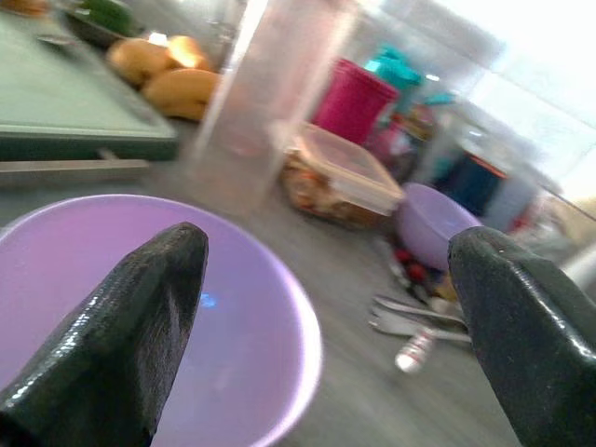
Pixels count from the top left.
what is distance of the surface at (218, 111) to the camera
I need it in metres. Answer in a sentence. Along the camera's viewing axis, the surface at (218, 111) is 0.305 metres out.
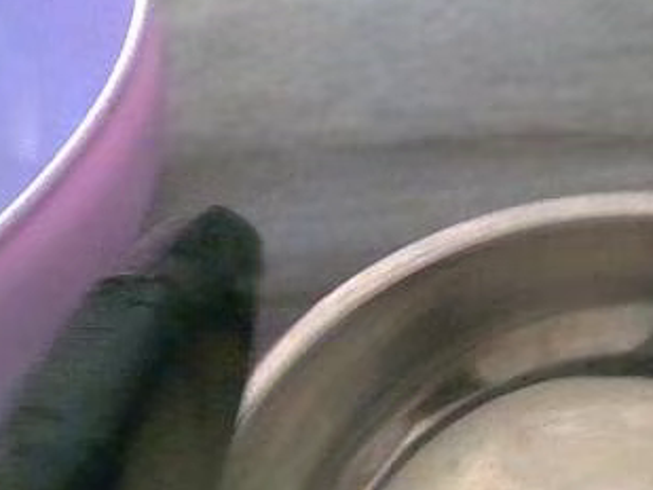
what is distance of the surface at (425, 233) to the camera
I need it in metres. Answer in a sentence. Along the camera's viewing axis, the surface at (425, 233) is 0.160 metres out.
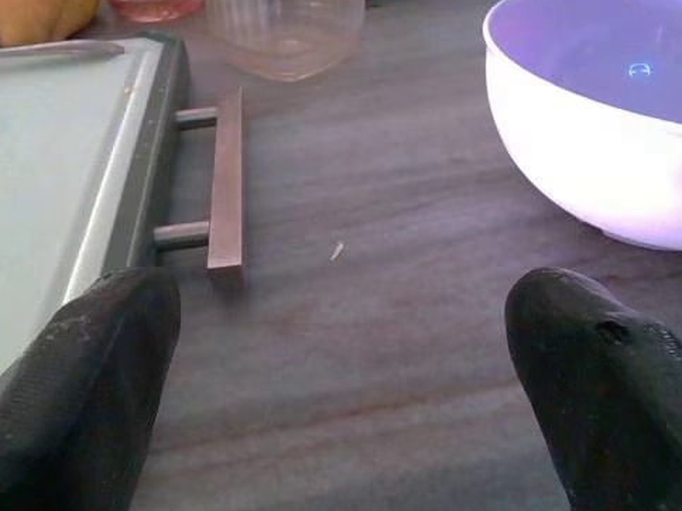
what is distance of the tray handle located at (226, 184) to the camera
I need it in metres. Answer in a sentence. Along the camera's viewing axis, the tray handle located at (226, 184) is 0.203 metres out.
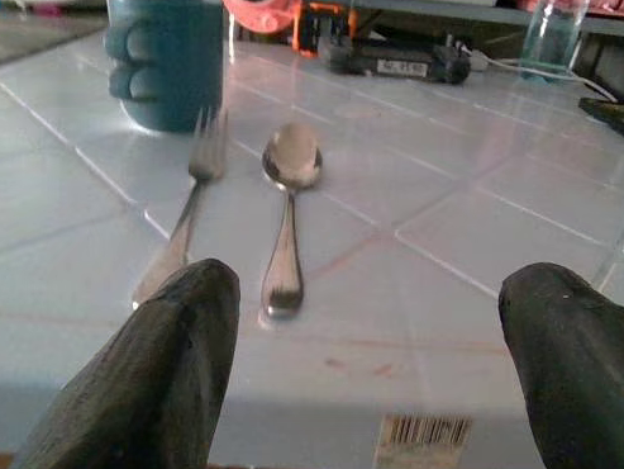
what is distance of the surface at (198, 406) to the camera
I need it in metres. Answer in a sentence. Along the camera's viewing axis, the surface at (198, 406) is 0.074 metres out.
